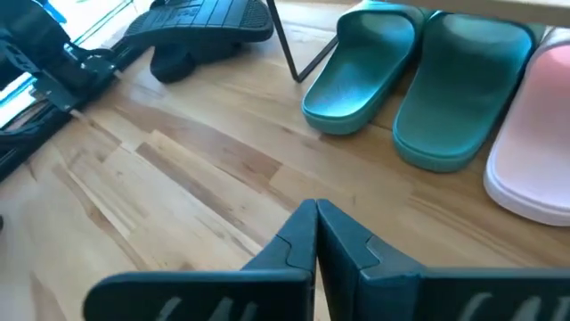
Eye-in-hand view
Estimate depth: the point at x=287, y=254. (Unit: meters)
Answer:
around 0.065 m
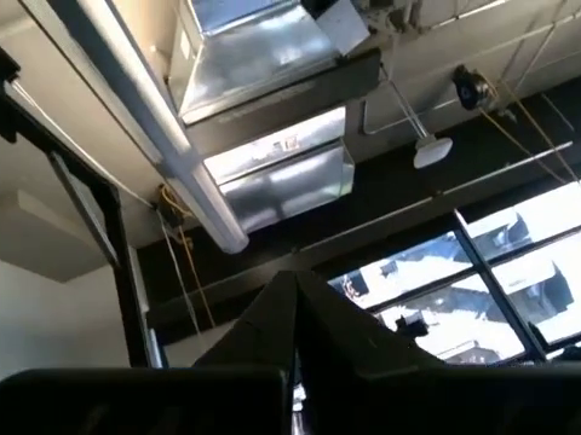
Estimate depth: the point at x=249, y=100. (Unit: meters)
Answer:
around 2.218 m
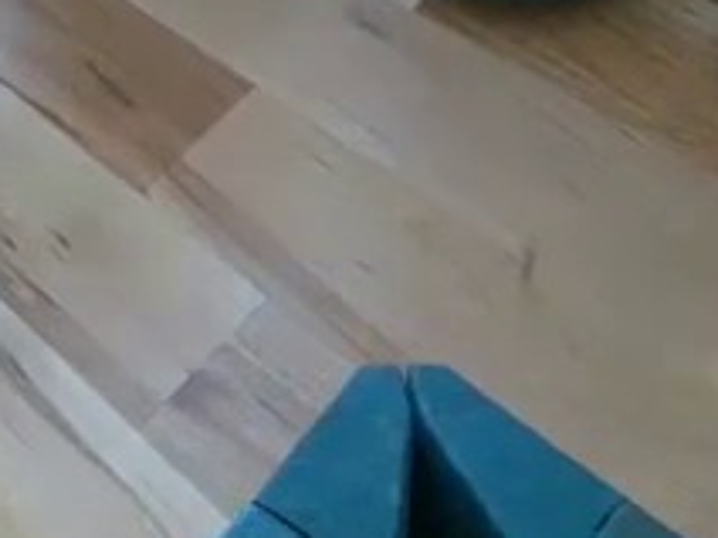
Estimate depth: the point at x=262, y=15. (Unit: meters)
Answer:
around 0.316 m
